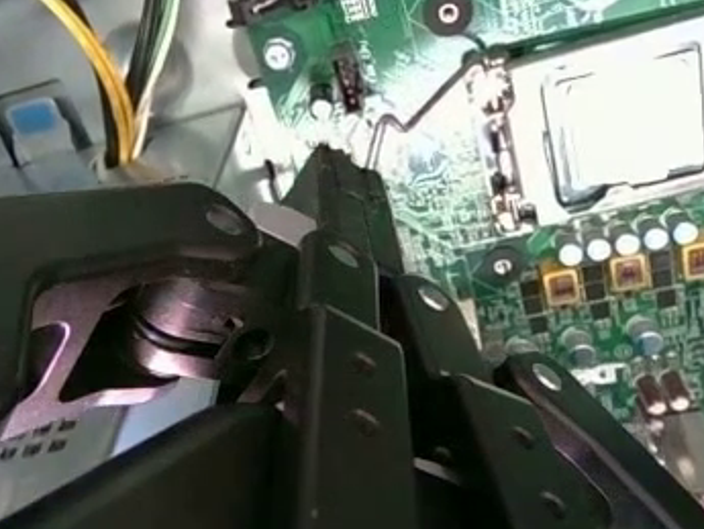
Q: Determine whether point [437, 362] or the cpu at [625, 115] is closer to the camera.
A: point [437, 362]
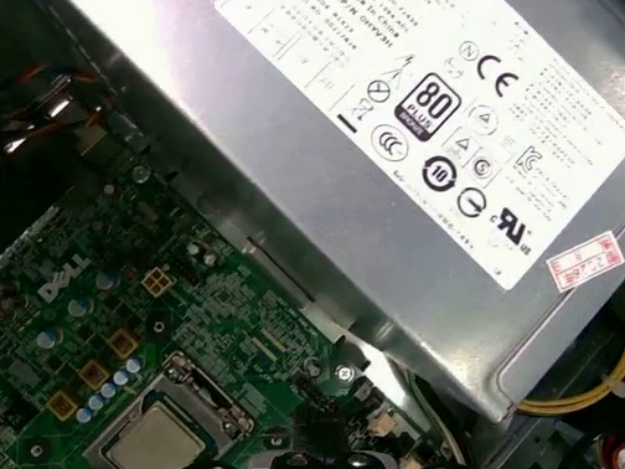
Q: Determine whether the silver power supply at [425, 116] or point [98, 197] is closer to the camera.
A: silver power supply at [425, 116]
